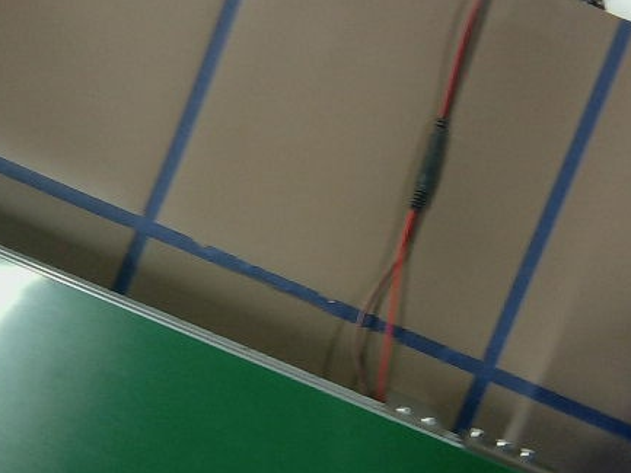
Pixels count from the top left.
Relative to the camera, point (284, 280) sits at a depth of 428 mm.
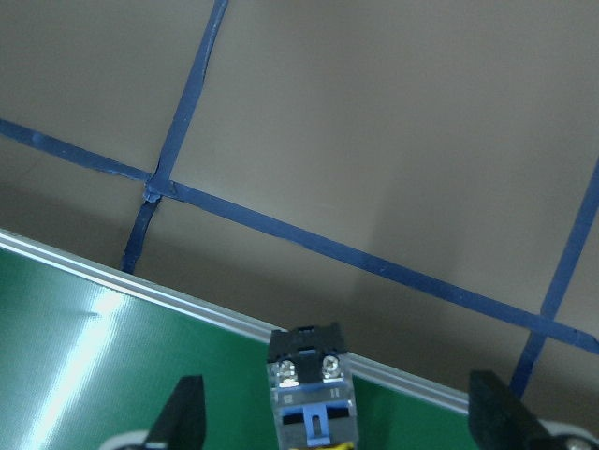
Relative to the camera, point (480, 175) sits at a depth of 251 mm.
